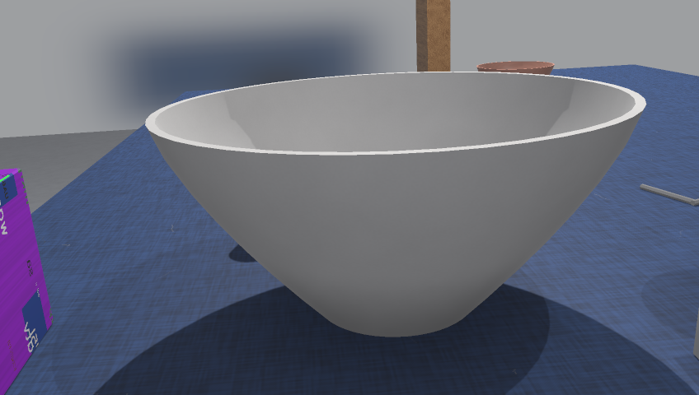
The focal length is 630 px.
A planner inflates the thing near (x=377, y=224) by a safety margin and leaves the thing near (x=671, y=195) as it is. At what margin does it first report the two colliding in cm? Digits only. 14.7
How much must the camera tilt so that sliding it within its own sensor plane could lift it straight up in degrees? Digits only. 17
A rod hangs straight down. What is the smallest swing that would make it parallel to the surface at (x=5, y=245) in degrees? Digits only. 0
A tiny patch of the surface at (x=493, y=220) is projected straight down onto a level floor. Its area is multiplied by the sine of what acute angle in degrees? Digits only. 31
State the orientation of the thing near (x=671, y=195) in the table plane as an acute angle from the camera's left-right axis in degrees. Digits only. 67
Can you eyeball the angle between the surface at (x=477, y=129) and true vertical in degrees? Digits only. 33
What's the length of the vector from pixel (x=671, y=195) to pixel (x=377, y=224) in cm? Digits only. 29.3
